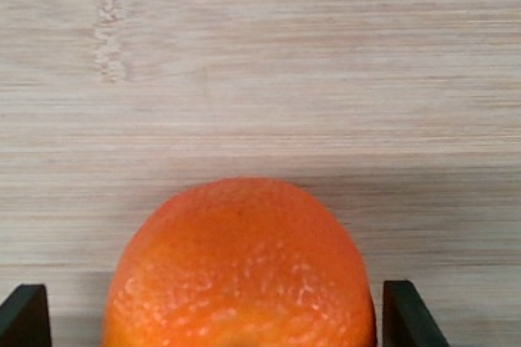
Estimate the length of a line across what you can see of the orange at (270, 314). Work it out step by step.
True span ≈ 6.0 cm
Edges: (105, 314), (374, 314)
Apparent span = 374 - 105 = 269 px
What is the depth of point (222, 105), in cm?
16.7
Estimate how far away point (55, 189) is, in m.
0.17
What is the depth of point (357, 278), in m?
0.13
